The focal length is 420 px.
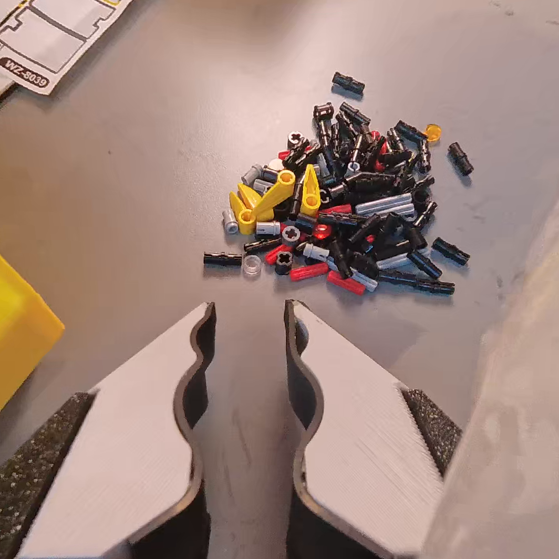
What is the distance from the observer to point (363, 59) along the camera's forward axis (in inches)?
9.69

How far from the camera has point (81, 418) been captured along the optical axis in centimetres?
8.2

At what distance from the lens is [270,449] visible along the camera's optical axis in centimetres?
14.8

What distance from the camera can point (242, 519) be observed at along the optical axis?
0.444 ft

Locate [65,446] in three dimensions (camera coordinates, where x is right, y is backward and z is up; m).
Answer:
(-0.041, -0.074, -0.032)

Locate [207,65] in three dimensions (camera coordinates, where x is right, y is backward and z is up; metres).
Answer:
(-0.039, -0.237, 0.104)

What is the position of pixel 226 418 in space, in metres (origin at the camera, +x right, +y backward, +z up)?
(-0.021, -0.152, -0.054)

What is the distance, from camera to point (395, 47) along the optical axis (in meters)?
0.251

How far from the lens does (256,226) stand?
0.186 meters

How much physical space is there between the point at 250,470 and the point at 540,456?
0.388ft

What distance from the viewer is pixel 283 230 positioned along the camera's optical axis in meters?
0.183

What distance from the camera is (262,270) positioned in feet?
0.601

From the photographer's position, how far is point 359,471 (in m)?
0.073
